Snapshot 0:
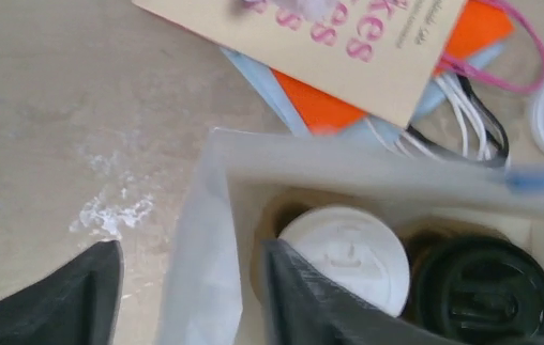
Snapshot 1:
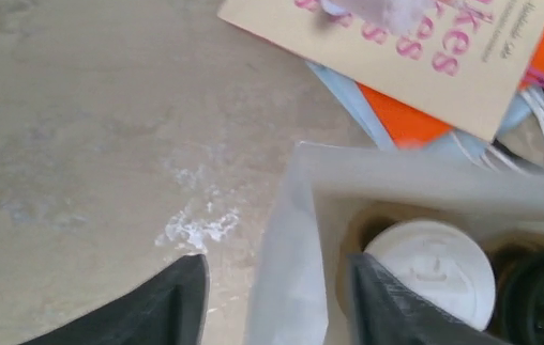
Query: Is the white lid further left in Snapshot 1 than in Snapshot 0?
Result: No
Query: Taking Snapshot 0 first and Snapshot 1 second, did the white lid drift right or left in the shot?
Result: Right
